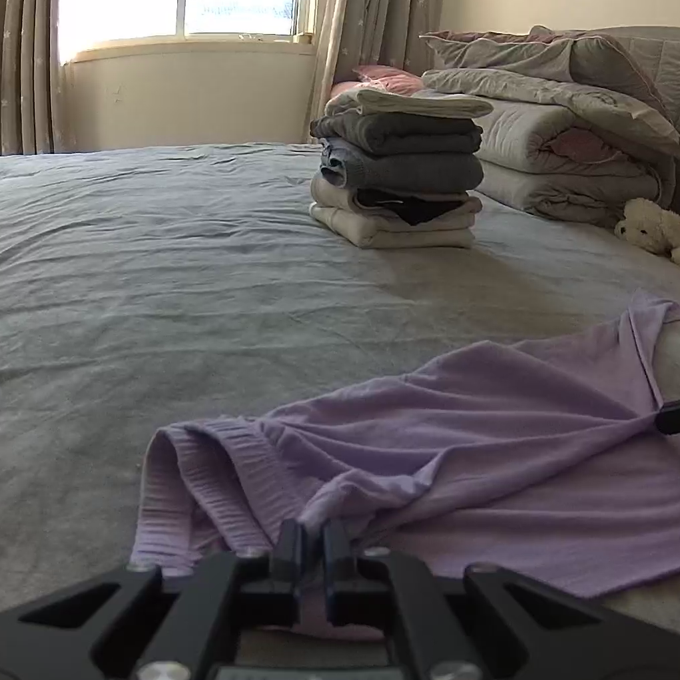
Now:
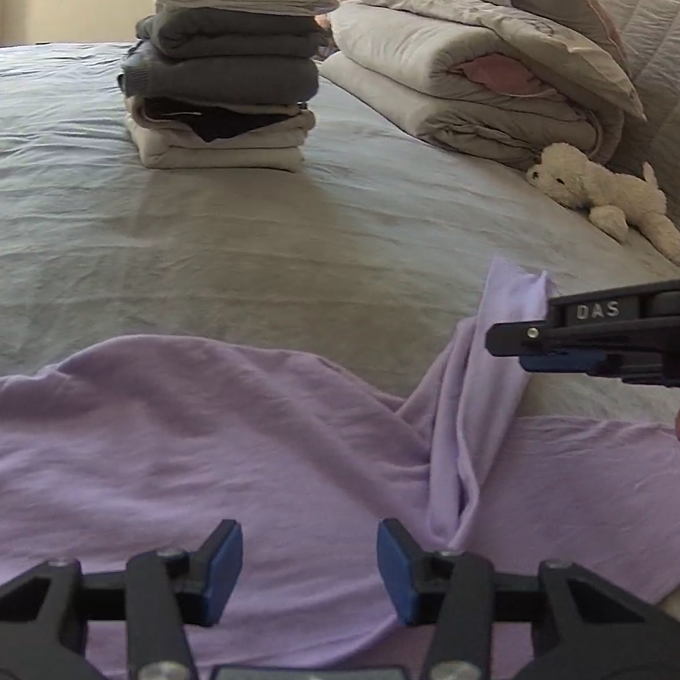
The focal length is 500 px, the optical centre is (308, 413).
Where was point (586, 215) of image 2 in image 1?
[669, 257]
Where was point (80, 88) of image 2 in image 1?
[230, 183]
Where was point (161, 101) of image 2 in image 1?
[370, 192]
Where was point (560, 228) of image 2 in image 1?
[658, 271]
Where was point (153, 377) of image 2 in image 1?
[525, 378]
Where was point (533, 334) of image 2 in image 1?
moved
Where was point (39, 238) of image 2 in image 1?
[338, 297]
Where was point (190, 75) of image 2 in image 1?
[394, 169]
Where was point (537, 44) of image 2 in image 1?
[607, 116]
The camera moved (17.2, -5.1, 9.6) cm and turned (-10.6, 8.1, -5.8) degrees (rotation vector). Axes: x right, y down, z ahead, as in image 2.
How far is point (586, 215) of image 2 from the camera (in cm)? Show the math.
In image 1: (669, 257)
Lens distortion: too large to triangulate
Depth by eye ≈ 70.9 cm
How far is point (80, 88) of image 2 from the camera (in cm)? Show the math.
In image 1: (230, 183)
Lens distortion: too large to triangulate
Depth by eye ≈ 62.9 cm
